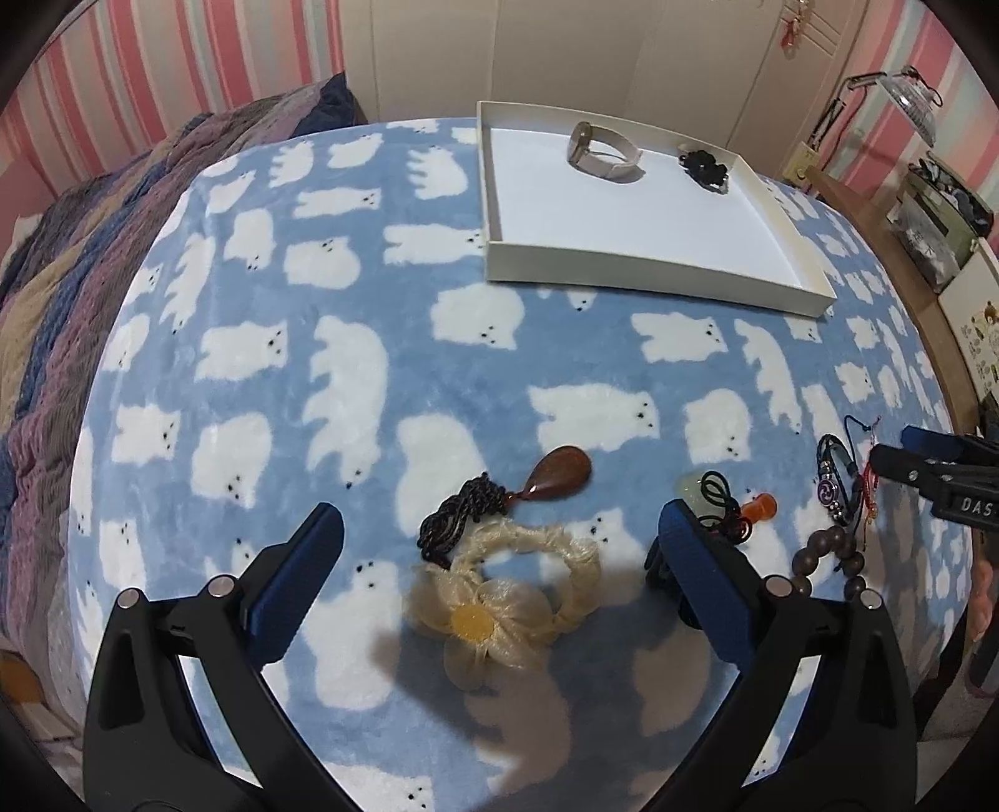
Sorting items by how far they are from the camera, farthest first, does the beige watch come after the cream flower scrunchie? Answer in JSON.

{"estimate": "no"}

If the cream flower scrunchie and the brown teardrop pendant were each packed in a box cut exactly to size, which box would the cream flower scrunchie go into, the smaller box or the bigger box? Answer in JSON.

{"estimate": "the bigger box"}

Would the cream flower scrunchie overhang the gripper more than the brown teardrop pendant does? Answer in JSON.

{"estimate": "yes"}

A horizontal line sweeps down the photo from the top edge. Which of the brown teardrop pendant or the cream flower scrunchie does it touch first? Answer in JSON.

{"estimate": "the brown teardrop pendant"}

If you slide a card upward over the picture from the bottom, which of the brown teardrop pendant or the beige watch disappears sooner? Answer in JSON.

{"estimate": "the brown teardrop pendant"}

